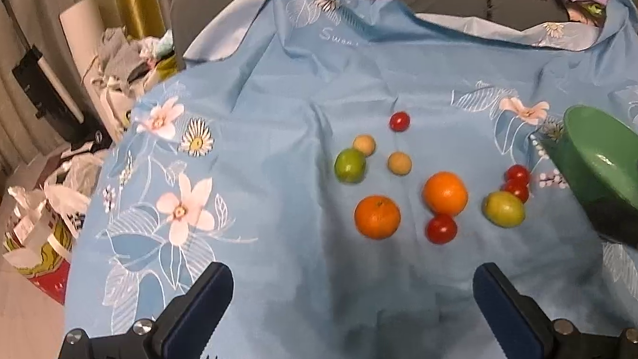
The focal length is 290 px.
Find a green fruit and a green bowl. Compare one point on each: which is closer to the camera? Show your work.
Green fruit: at (351, 161), depth ≈ 29.7 cm
Green bowl: at (597, 154), depth ≈ 33.3 cm
Depths: 29.7 < 33.3
Answer: green fruit
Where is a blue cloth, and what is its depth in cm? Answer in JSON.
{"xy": [375, 335], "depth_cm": 17.9}
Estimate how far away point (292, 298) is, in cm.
22.3
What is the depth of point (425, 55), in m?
0.53
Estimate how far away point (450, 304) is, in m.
0.20
